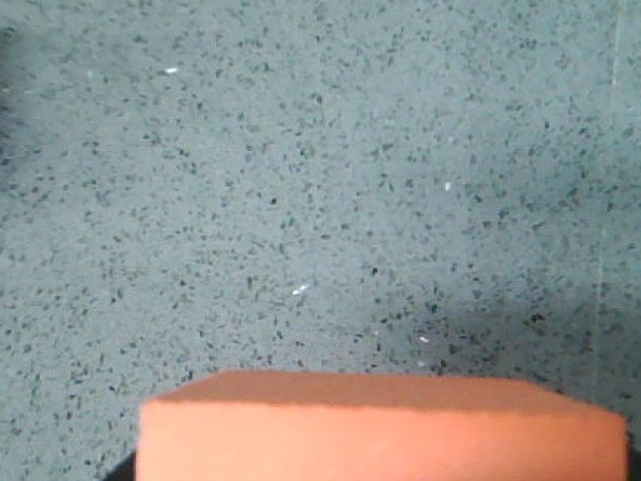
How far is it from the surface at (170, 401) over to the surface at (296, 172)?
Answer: About 170 millimeters apart.
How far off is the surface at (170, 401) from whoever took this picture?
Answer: It's roughly 88 millimeters from the lens.
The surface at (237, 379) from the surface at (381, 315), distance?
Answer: Roughly 121 millimeters in a straight line.
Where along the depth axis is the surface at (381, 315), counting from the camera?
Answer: Approximately 233 millimeters.
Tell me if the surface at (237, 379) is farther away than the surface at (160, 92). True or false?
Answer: False.
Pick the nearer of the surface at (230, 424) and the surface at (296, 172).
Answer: That would be the surface at (230, 424).
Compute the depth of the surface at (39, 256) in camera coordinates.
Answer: Roughly 260 millimeters.
